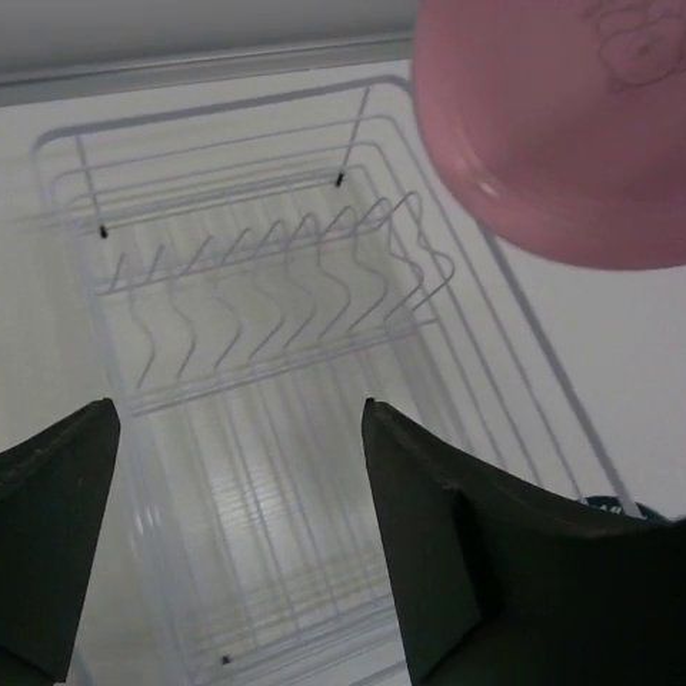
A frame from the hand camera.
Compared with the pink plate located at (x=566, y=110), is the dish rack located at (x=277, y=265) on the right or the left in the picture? Left
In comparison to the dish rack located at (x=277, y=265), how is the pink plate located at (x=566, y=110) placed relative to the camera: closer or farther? Closer
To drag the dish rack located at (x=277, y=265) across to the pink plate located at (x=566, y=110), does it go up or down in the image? Up
